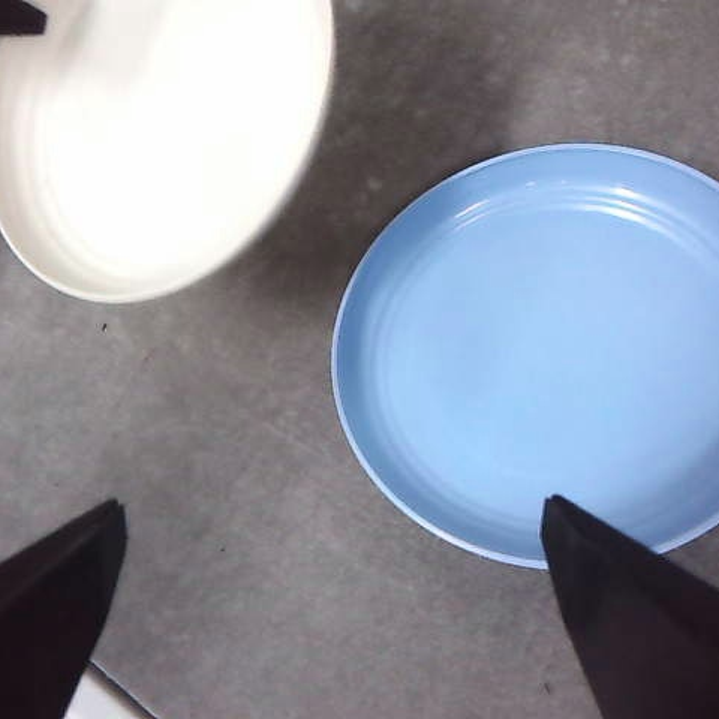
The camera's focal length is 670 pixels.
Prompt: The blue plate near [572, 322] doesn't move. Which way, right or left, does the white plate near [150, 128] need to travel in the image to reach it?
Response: right

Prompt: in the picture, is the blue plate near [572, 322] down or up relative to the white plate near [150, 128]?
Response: down

